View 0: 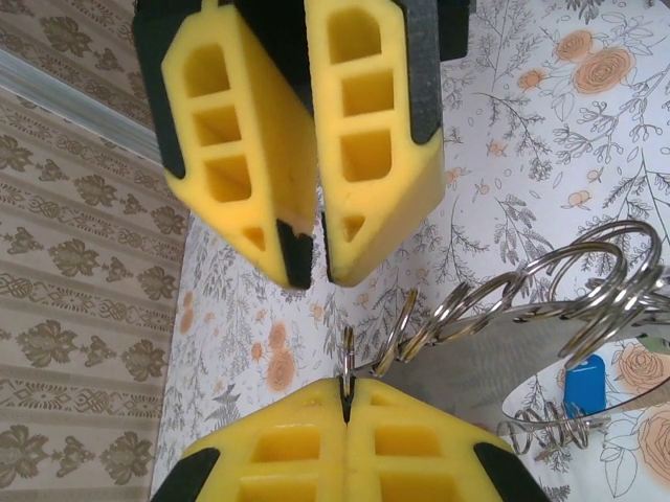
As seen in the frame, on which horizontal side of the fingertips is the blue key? Right
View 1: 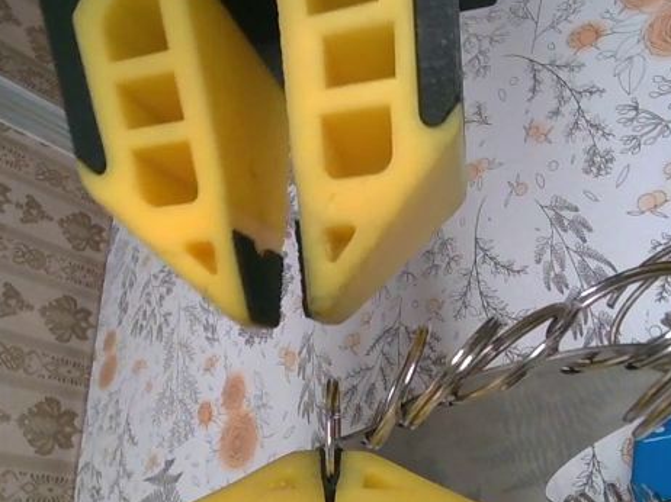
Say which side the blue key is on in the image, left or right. Right
